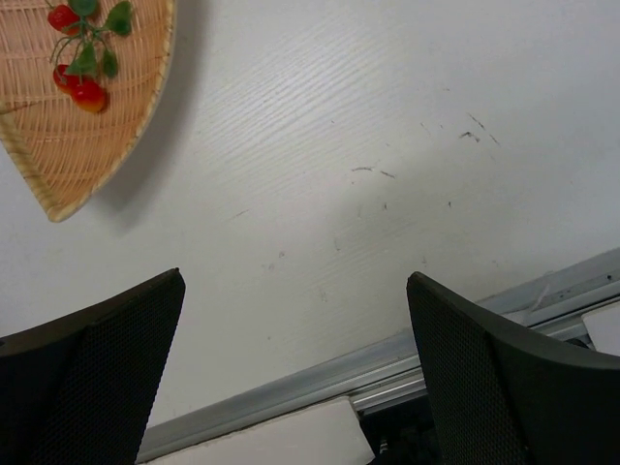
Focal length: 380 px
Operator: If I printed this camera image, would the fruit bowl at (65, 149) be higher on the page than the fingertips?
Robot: Yes
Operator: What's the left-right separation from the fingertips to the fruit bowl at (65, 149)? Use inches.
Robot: Left by 8.5 inches
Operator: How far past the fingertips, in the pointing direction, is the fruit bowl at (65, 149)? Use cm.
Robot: 19.3 centimeters
